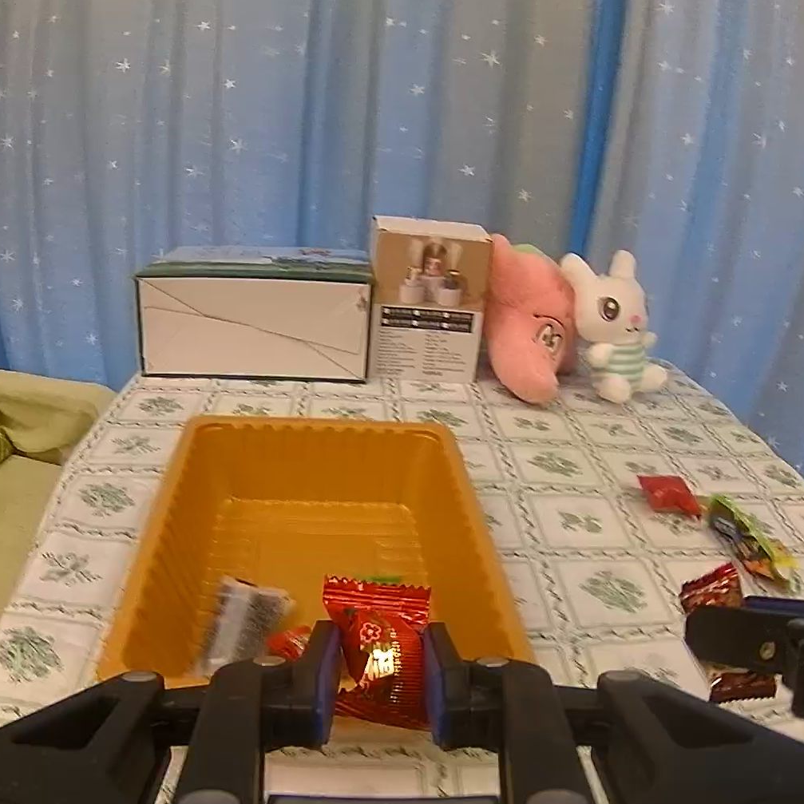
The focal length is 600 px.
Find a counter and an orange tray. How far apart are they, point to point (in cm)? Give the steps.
Counter: pixel (600, 465), depth ≈ 57.2 cm
Orange tray: pixel (320, 465), depth ≈ 47.8 cm
Offset across the image ≈ 26.8 cm
Depth offset = 57.2 - 47.8 = 9.4 cm
Distance = √(offset across the image² + depth offset²) = √(26.8² + 9.4²) = 28.4 cm
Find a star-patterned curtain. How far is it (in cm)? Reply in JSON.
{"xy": [280, 130], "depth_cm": 84.3}
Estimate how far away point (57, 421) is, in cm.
105.6
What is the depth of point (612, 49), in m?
0.653
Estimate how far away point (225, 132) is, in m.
0.837
